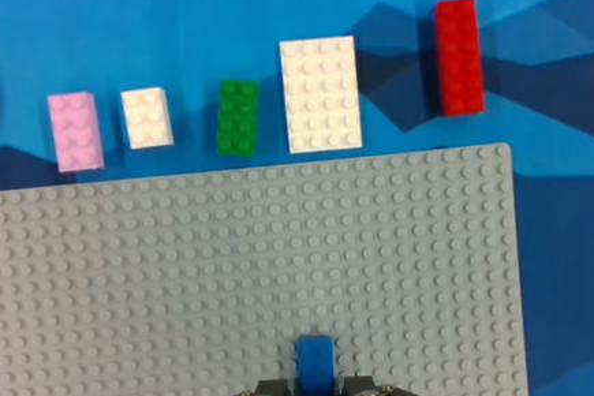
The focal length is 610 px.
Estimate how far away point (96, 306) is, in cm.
27.9
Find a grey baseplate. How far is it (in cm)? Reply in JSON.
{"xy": [153, 286], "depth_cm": 27.9}
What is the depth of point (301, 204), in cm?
27.8
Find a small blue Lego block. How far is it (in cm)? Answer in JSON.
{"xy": [314, 359], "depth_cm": 27.1}
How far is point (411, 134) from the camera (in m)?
0.28
